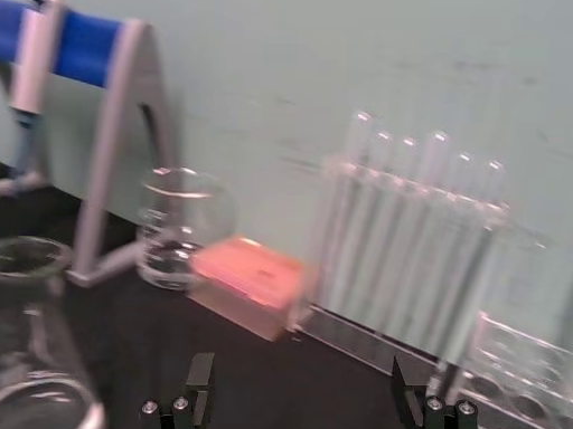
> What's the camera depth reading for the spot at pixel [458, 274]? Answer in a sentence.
It's 419 millimeters away.
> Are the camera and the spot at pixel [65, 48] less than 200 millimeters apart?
no
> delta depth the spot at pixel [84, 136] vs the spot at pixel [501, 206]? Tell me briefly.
257 millimeters.
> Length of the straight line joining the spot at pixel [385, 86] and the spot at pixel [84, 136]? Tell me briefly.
451 millimeters or so.
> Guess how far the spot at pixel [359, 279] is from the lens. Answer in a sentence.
Its depth is about 475 millimeters.
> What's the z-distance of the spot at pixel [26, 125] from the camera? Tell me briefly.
Roughly 475 millimeters.
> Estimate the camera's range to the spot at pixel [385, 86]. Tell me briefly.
Roughly 416 millimeters.
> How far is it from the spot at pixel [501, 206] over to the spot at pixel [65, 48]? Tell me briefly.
About 466 millimeters apart.
